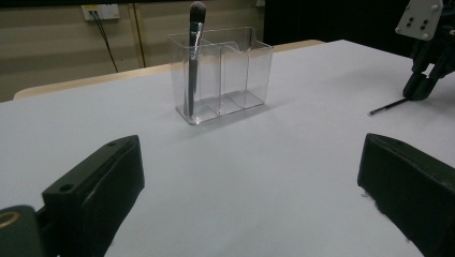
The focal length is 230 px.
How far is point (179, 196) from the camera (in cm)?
20.9
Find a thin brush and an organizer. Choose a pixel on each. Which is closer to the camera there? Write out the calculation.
Thin brush: at (389, 106), depth ≈ 35.9 cm
Organizer: at (231, 69), depth ≈ 28.5 cm
Compare the depths: 28.5 < 35.9
Closer: organizer
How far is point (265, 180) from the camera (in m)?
0.228
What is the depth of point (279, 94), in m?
0.384
